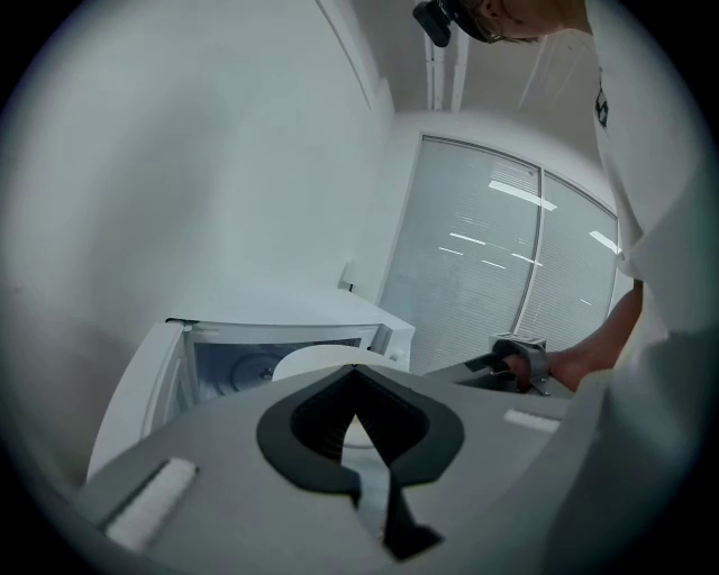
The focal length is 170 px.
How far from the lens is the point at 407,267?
1244mm

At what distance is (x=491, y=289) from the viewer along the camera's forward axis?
104.6 centimetres

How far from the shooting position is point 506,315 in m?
1.011

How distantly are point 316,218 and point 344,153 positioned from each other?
46.9cm

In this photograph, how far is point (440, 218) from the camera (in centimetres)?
114.7

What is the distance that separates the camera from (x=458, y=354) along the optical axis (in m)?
1.129

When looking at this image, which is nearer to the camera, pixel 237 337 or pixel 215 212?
pixel 237 337

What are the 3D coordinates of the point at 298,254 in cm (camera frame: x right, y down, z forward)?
(-34.2, -18.0, 91.4)

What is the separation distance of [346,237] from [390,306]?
61.6 cm

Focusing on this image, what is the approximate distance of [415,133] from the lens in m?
1.138

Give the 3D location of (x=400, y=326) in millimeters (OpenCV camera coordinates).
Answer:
(92, 89, 366)

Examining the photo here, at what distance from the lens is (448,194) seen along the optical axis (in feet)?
3.664

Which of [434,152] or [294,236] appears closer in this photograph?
[294,236]

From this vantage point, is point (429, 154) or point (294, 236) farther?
point (429, 154)

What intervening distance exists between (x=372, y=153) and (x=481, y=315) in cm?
146.0

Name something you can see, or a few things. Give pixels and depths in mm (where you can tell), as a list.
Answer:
- microwave [281,319]: 232 mm
- plate [319,363]

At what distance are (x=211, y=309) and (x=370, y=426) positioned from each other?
0.234m

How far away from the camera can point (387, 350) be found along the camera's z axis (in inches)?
13.44
